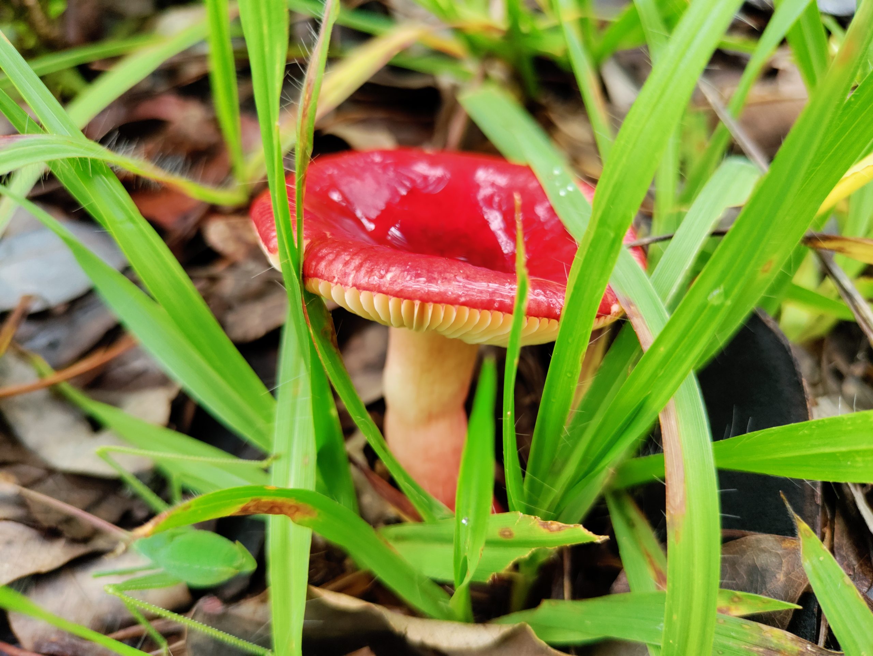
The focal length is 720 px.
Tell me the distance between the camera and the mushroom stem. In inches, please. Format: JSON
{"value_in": 5.1}
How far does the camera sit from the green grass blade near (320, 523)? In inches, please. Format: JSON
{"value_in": 3.5}
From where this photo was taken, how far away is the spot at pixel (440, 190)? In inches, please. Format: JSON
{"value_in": 5.2}
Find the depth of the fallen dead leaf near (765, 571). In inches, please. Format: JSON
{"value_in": 3.9}
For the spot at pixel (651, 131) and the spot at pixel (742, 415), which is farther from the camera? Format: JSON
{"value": "spot at pixel (742, 415)"}
